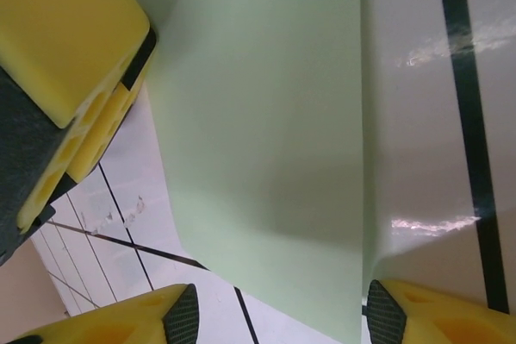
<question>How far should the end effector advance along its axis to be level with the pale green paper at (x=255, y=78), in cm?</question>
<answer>It's 3.0 centimetres.</answer>
